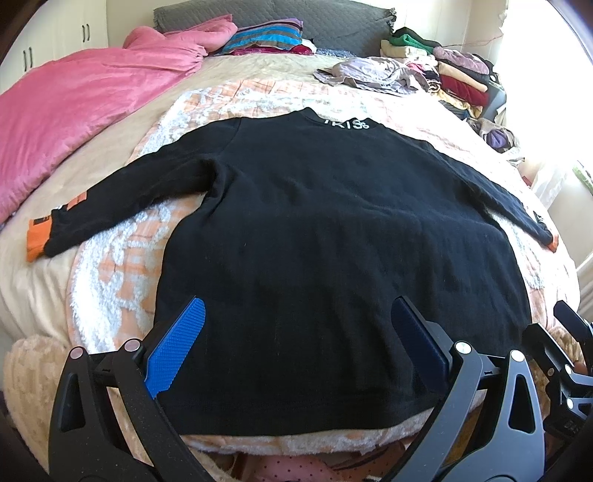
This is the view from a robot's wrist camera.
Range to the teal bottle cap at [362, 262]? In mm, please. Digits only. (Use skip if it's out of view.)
skip
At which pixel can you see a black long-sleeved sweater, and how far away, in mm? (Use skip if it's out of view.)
[334, 237], 198 mm
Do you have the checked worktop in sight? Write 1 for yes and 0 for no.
0
